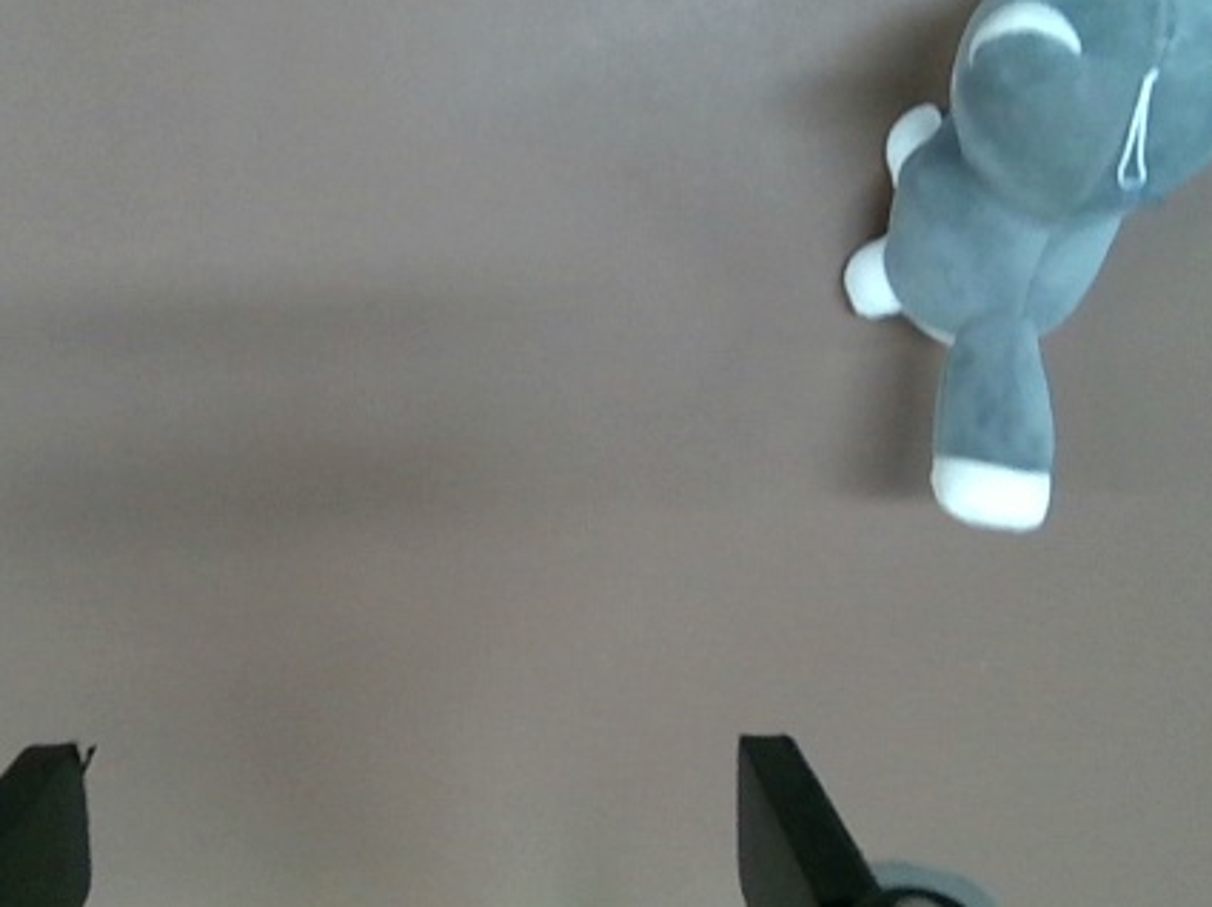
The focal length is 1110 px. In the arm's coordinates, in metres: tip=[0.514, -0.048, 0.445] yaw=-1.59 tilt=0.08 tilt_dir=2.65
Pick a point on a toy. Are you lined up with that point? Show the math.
Toy: pixel (1110, 69)
Where the gripper would land: (487, 309)
Error right in the picture ≈ 0.250 m
Error up in the picture ≈ 0.117 m
Picture right, in the arm's axes = (cos(yaw), sin(yaw)) = (cos(-1.59), sin(-1.59)) = (-0.019, -1.000)
Picture up, in the arm's axes = (-sin(yaw), cos(yaw)) = (1.000, -0.019)
Move = error right × picture right + error up × picture up = 0.250 × (-0.019, -1.000) + 0.117 × (1.000, -0.019) = (0.112, -0.252) m
Target = tip + move = (0.514, -0.048) + (0.112, -0.252) = (0.626, -0.300) m
Length of the move = √(0.112² + (-0.252)²) = 0.276 m
Lined up (within 0.02 m)? 0.276 ≥ 0.02, so no
